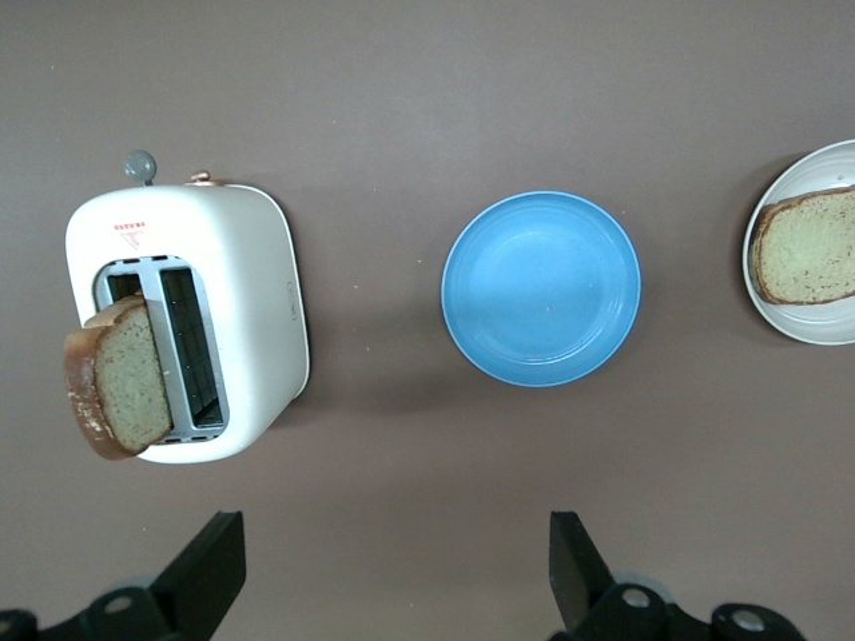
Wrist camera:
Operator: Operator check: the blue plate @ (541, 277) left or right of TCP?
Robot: Right, that's it.
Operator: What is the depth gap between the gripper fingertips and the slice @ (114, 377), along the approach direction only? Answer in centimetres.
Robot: Something like 18.9 cm.
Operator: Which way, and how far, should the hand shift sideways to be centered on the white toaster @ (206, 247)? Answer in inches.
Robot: 6.2 in to the left, approximately.
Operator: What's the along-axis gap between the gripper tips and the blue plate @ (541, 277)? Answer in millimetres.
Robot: 376 mm from the fingertips.
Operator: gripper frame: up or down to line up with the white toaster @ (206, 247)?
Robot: You'd move up.
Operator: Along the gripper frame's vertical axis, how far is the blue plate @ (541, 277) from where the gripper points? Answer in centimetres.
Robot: It's 8.0 cm up.
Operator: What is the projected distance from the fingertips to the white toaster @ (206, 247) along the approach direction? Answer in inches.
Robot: That'd be 9.0 in.
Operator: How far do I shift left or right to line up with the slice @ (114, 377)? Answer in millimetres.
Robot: Probably 208 mm to the left.
